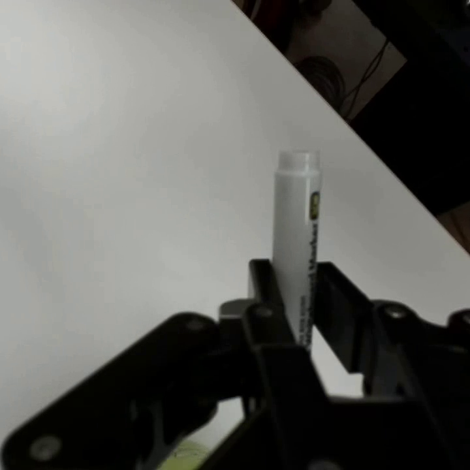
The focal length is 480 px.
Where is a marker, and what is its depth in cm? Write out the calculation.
Pixel: (294, 209)
Edges: (273, 248), (316, 250)
Size in the image = √((316 − 273)² + (250 − 248)²) = 43 px
Physical size ≈ 1.5 cm
Distance from the camera = focal length × physical size / size in the image = 480 × 1.5 / 43 = 16.7 cm
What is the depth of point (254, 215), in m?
0.38
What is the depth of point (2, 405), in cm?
31.4
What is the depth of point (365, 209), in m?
0.40
